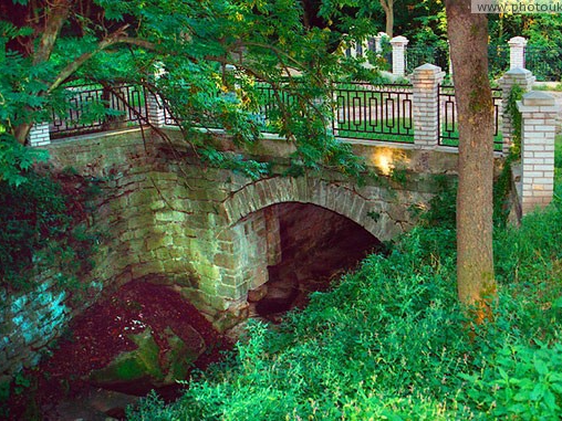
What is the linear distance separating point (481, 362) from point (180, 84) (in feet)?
20.2

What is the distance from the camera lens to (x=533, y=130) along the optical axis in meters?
8.02

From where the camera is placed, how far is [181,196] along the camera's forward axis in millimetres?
13594

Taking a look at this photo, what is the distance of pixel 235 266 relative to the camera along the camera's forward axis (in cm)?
1344

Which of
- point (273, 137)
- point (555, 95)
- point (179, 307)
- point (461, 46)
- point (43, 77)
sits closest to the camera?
point (461, 46)

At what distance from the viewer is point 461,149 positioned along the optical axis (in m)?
6.53

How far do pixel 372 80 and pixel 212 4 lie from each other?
244 centimetres

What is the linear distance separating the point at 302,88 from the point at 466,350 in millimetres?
4849

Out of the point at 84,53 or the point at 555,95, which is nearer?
the point at 84,53

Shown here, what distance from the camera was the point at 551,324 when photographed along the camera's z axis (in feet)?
19.5

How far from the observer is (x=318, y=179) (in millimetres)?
11340

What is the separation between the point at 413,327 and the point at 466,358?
2.26ft

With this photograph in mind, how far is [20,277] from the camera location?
11.1 metres

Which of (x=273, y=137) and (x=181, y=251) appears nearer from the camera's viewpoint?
(x=273, y=137)

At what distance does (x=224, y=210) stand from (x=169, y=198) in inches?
50.6

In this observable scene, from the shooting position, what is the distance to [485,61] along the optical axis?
6.33m

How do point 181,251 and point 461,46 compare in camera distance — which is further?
point 181,251

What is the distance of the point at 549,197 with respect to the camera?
8.10 metres

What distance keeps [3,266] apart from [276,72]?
504cm

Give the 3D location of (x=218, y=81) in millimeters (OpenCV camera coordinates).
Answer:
(-844, -1749, 9612)

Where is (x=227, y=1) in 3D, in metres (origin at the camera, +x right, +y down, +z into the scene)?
(-0.69, -2.71, 9.20)

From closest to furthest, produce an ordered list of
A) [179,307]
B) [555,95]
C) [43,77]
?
[43,77]
[179,307]
[555,95]

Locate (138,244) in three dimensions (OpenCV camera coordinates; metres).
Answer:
(-2.73, 0.66, 13.71)
